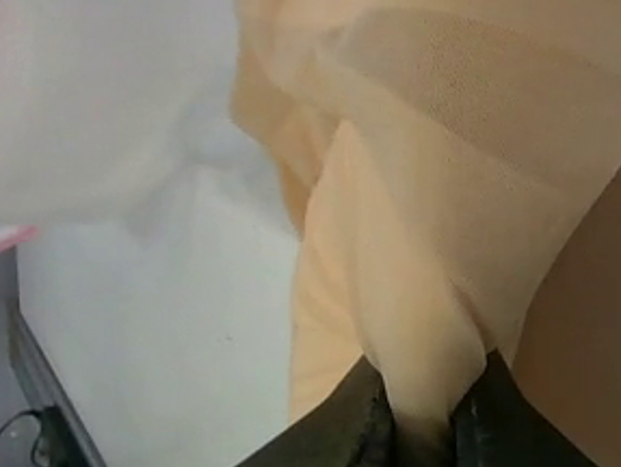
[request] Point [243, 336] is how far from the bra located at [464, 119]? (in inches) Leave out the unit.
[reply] 9.8
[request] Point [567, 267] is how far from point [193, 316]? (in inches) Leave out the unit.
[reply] 10.0
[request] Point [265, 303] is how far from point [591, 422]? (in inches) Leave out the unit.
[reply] 6.8
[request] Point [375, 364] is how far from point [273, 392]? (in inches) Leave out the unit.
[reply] 8.5
